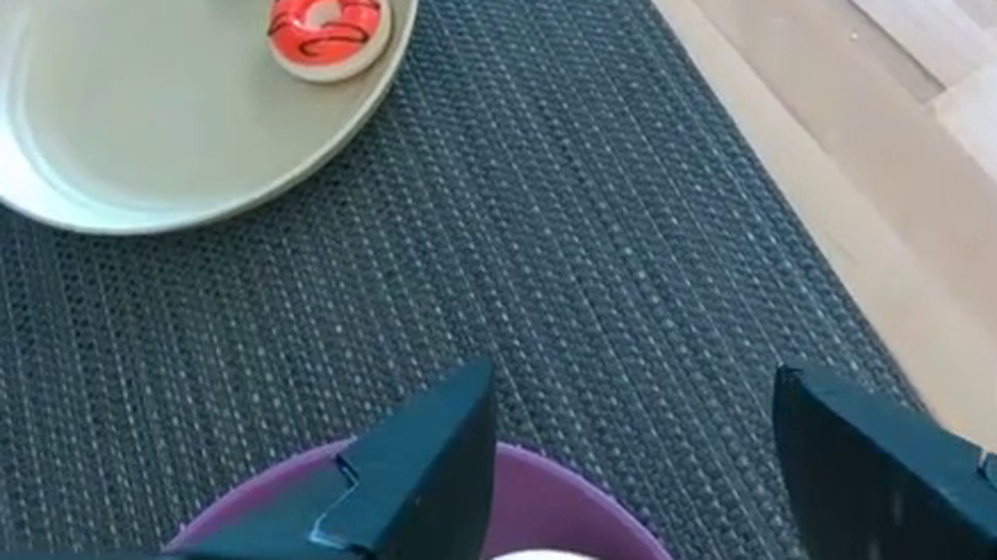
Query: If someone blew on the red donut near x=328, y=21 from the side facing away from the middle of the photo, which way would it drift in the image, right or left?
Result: right
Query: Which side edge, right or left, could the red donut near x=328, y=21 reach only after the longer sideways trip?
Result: right
